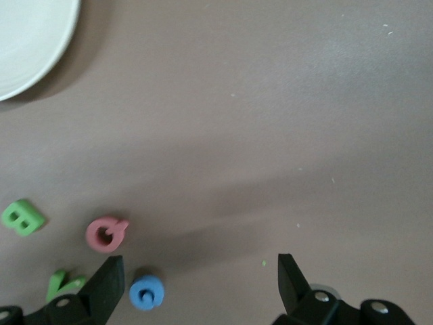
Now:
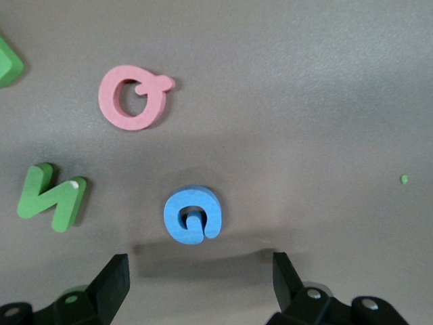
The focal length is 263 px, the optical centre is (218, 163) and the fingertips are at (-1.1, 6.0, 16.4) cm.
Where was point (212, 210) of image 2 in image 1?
[156, 290]
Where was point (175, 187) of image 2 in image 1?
[135, 277]
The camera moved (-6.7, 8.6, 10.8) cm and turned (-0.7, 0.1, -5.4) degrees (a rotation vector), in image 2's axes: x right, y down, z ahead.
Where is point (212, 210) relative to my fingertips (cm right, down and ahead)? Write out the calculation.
Same point in image 1: (156, 290)
Lens distortion: small
Without the rotation = (156, 290) rotated by (0.7, -0.1, 5.4) degrees = (144, 280)
Shift in y = 280 - 210 = 70 px
Pixels from centre = 280 - 163 = 117 px
Depth = (focal length * move down - pixels from centre * move ahead) / shift = (263 * 8.6 - 117 * 10.8) / 70 = (2261.8 - 1263.6) / 70 = 998.2 / 70 = 14.3 cm
Right of the camera = (x - centre x) * depth / focal length = (212 - 218) * 14.3 / 263 = -0.3 cm
Down from the camera = (y - centre y) * depth / focal length = (210 - 163) * 14.3 / 263 = 2.6 cm
Offset = (right, down, depth) - fingertips = (-0.3, 2.6, 14.3) - (-1.1, 6.0, 16.4) = (0.8, -3.4, -2.1) cm
Between the fingers? no
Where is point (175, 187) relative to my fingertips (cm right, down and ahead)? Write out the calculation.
Same point in image 1: (135, 277)
Lens distortion: small
Without the rotation = (135, 277) rotated by (0.7, -0.1, 5.4) degrees = (125, 265)
Shift in y = 265 - 187 = 78 px
Pixels from centre = 265 - 163 = 102 px
Depth = (focal length * move down - pixels from centre * move ahead) / shift = (263 * 8.6 - 102 * 10.8) / 78 = (2261.8 - 1101.6) / 78 = 1160.2 / 78 = 14.9 cm
Right of the camera = (x - centre x) * depth / focal length = (175 - 218) * 14.9 / 263 = -2.4 cm
Down from the camera = (y - centre y) * depth / focal length = (187 - 163) * 14.9 / 263 = 1.4 cm
Offset = (right, down, depth) - fingertips = (-2.4, 1.4, 14.9) - (-1.1, 6.0, 16.4) = (-1.3, -4.6, -1.5) cm
Between the fingers? no
